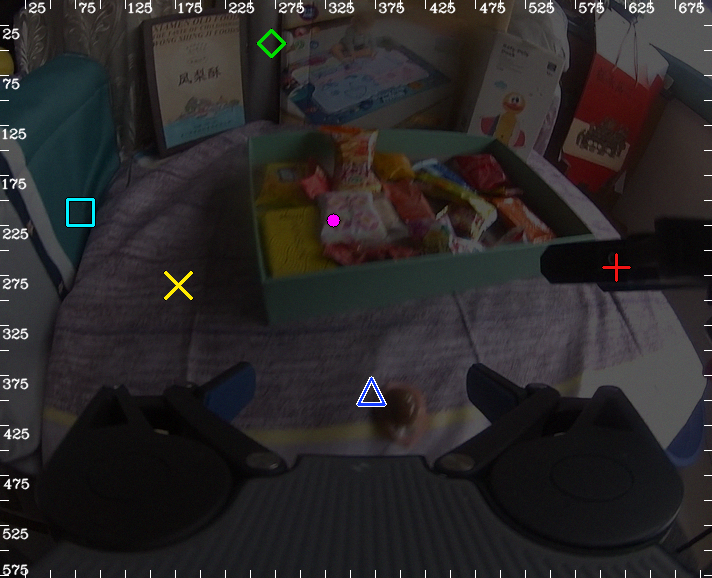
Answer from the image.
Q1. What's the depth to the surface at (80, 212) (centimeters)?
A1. 31

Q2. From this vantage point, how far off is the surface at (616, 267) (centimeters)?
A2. 10

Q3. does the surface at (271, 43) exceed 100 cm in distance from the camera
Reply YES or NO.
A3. NO

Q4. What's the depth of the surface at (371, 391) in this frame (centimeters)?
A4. 24

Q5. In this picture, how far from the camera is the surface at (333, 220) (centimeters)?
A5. 31

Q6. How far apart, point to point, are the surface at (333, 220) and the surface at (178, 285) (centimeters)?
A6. 16

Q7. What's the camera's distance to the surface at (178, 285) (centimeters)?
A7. 28

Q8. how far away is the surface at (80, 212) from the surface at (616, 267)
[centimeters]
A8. 52

